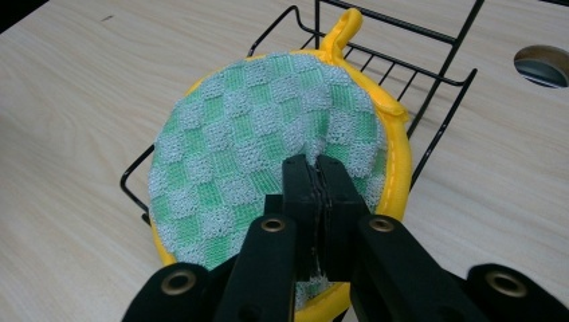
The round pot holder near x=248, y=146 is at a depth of 12.6 cm.
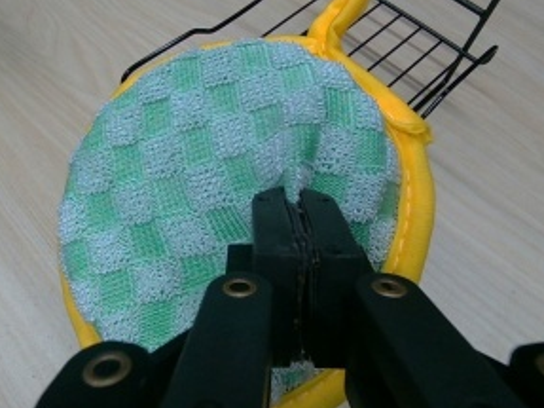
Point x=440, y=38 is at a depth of 28.8 cm.
